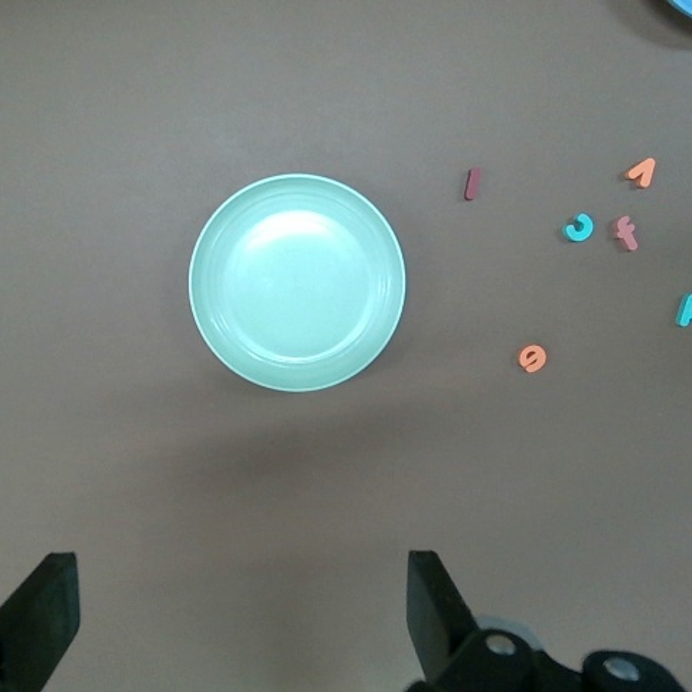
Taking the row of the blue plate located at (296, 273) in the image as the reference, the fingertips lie below it.
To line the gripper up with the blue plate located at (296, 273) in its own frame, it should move 2 cm right and 10 cm up.
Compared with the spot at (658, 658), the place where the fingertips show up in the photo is higher.
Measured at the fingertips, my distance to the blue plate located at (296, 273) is 39 cm.
